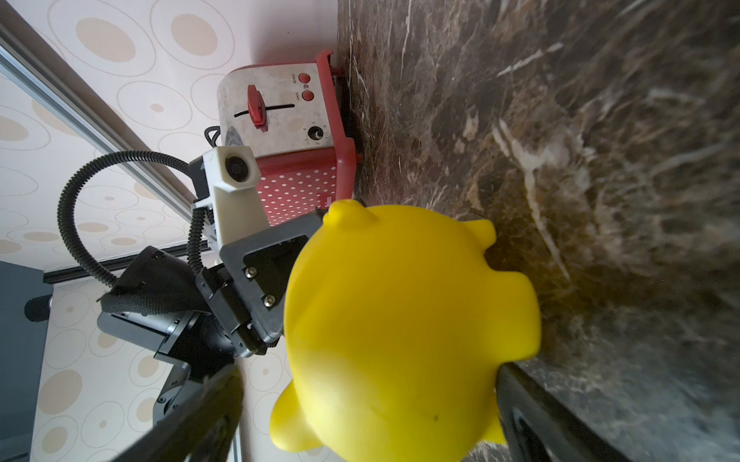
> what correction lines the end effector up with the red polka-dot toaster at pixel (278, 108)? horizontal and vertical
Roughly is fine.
0.13 meters to the left, 0.07 meters up
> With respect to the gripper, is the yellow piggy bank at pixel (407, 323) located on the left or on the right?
Right
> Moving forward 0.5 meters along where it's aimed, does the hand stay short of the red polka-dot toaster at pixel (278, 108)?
No
